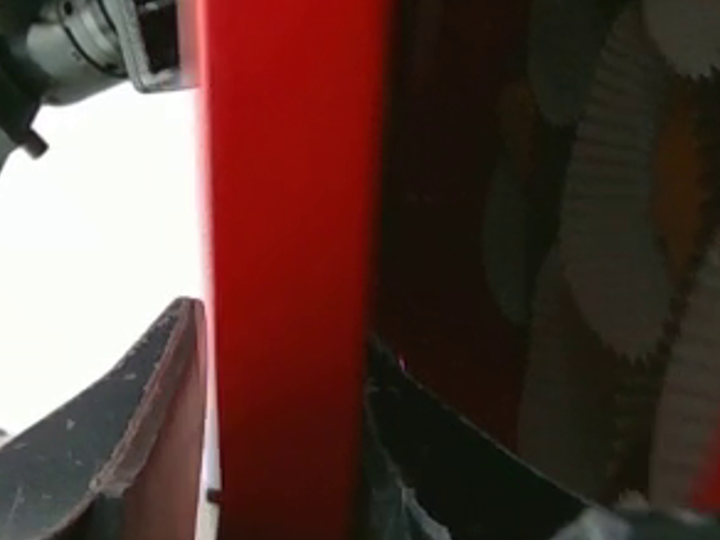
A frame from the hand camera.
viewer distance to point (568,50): 26.2 cm
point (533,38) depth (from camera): 29.3 cm
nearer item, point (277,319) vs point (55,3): Point (277,319)
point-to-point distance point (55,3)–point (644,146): 24.7 cm
